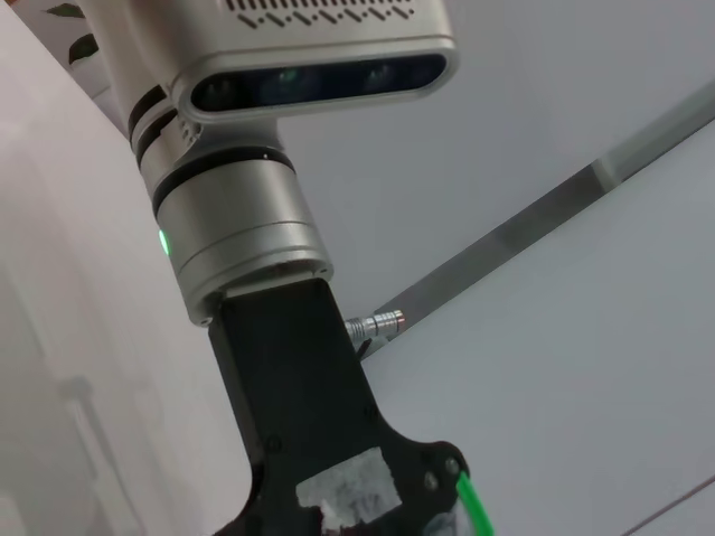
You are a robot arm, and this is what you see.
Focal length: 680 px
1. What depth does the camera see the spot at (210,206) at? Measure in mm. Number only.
228
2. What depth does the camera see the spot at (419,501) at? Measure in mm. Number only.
208
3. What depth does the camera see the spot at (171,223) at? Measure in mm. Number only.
235
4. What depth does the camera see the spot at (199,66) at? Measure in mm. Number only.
173
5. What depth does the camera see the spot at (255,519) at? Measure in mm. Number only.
196
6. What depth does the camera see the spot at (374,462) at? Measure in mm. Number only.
211
